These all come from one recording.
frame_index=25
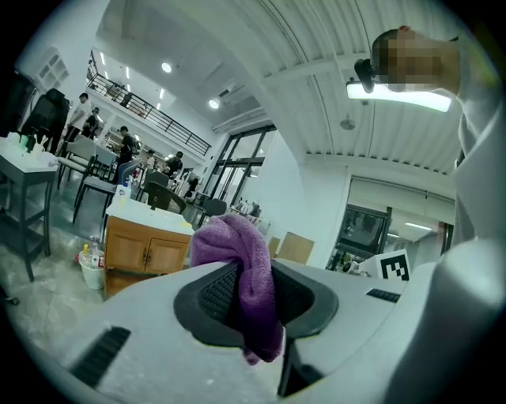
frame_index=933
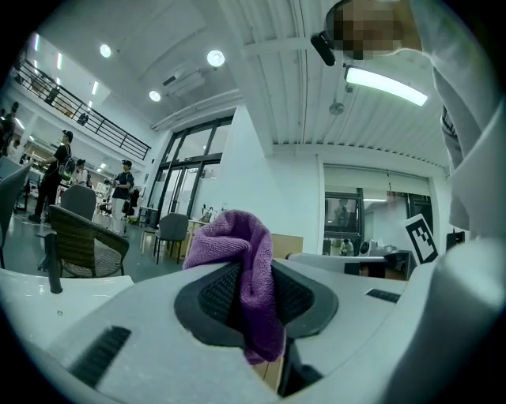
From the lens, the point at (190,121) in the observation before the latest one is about 5.01 meters away.
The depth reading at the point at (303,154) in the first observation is 2.62 meters.
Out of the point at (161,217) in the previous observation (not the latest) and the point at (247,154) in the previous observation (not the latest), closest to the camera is the point at (161,217) in the previous observation (not the latest).
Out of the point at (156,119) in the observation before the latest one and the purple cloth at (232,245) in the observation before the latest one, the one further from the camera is the point at (156,119) in the observation before the latest one.
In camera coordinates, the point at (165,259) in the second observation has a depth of 1.63 meters.
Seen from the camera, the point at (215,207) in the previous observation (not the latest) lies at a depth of 2.43 meters.
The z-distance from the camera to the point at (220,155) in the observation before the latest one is 5.97 meters.
